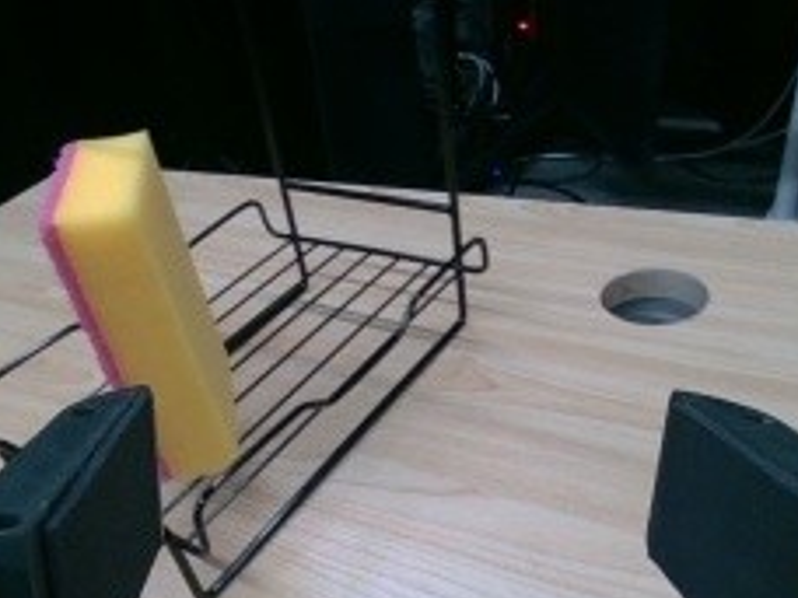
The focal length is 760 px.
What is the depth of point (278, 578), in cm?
28.7
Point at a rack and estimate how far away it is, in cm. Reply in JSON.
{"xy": [337, 312], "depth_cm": 41.9}
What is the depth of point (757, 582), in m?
0.080
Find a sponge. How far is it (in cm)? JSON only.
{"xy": [113, 229], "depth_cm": 21.9}
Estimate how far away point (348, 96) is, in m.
1.461
